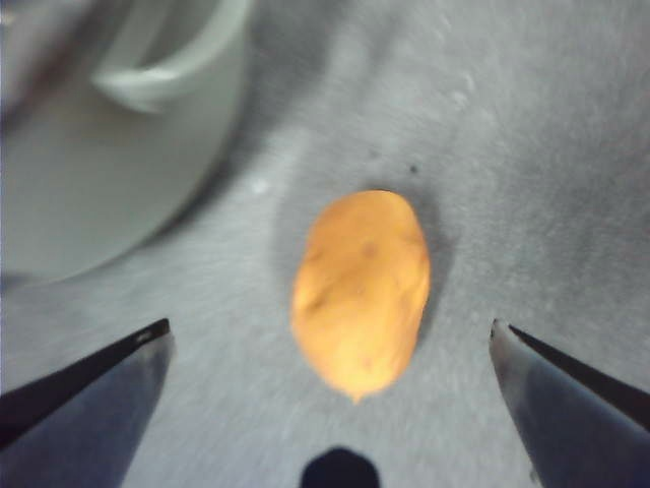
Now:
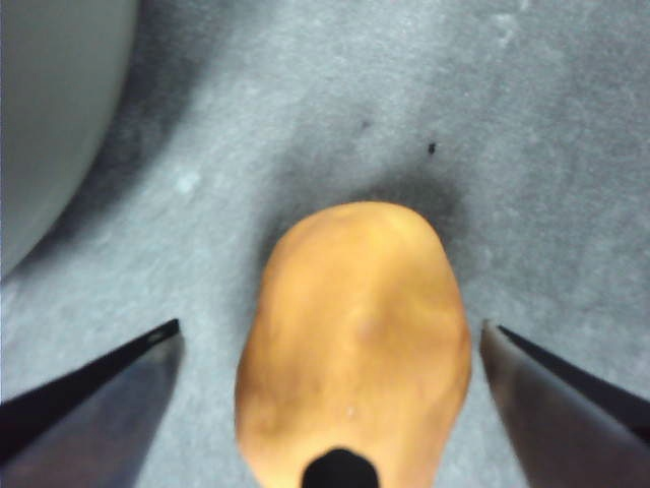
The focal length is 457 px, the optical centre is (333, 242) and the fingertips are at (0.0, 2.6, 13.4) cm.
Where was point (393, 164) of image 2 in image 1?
[389, 178]
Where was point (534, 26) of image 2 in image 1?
[476, 100]
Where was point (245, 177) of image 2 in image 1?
[296, 185]
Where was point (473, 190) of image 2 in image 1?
[439, 195]
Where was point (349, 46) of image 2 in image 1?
[363, 109]
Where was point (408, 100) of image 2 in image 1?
[399, 140]
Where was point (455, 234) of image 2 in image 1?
[427, 221]
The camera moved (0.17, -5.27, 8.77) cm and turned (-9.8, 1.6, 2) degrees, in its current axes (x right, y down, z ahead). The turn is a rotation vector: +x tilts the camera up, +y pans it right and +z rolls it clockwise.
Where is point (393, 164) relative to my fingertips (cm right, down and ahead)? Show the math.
Same point in image 1: (389, 178)
Lens distortion: small
Corrected for the turn = (389, 178) rotated by (9.8, -1.6, -2) degrees = (374, 94)
Parallax in y = 94 - 164 = -70 px
Pixels from centre = 94 - 242 = -148 px
Depth = (focal length · move down - pixels from centre · move ahead) / parallax = (457 · (-5.27) - (-148) · 8.77) / (-70) = (-2408.39 - (-1297.96)) / (-70) = -1110.43 / (-70) = 15.9 cm
Right of the camera = (x - centre x) · depth / focal length = (393 - 333) · 15.9 / 457 = 2.1 cm
Down from the camera = (y - centre y) · depth / focal length = (164 - 242) · 15.9 / 457 = -2.7 cm
From the fingertips = (right, down, depth) - fingertips = (2.1, -2.7, 15.9) - (0.0, 2.6, 13.4) = (2.1, -5.3, 2.5) cm
Between the fingers? no
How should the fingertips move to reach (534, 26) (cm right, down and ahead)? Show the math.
Same point in image 1: (476, 100)
Lens distortion: small
Corrected for the turn = (476, 100) rotated by (9.8, -1.6, -2) degrees = (465, 5)
Parallax in x = 465 - 534 = -69 px
Pixels from centre = 465 - 333 = 132 px
Depth = (focal length · move right - pixels from centre · move ahead) / parallax = (457 · 0.17 - 132 · 8.77) / (-69) = (77.69 - 1157.64) / (-69) = -1079.95 / (-69) = 15.7 cm
Right of the camera = (x - centre x) · depth / focal length = (534 - 333) · 15.7 / 457 = 6.9 cm
Down from the camera = (y - centre y) · depth / focal length = (26 - 242) · 15.7 / 457 = -7.4 cm
From the fingertips = (right, down, depth) - fingertips = (6.9, -7.4, 15.7) - (0.0, 2.6, 13.4) = (6.9, -10.0, 2.3) cm
Between the fingers? no
